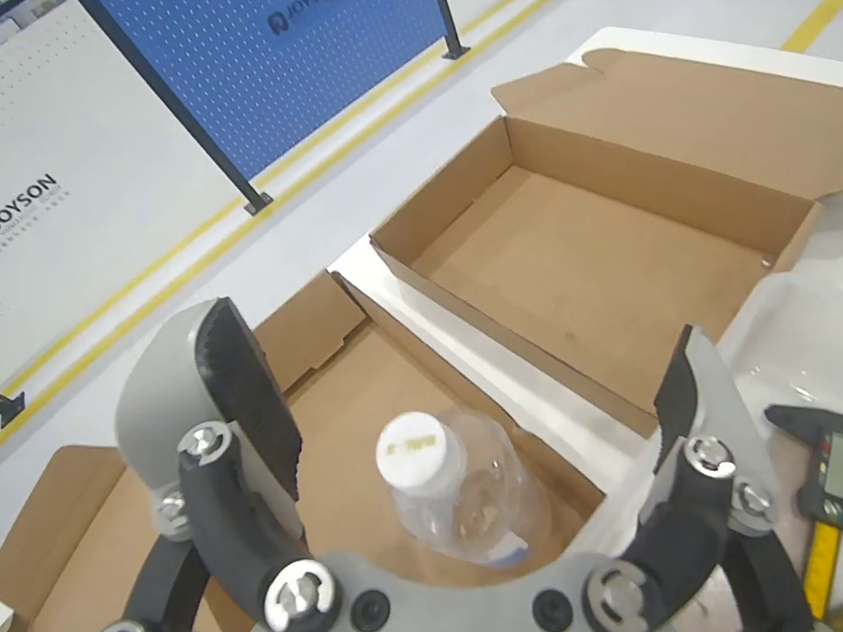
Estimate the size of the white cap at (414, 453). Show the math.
Physical span ≈ 3.5 cm
Edges: (386, 425), (450, 489)
Span in the image = √((450 - 386)² + (489 - 425)²) = 91 px
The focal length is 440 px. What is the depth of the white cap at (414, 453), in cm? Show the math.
Depth = focal length · physical span / span in the image = 440 · 3.5 / 91 = 16.9 cm
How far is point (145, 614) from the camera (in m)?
0.069
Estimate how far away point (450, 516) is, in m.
0.184
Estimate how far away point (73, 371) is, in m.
1.897
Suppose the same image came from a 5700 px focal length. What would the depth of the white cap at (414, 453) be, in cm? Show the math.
Depth = focal length · physical span / span in the image = 5700 · 3.5 / 91 = 219.2 cm
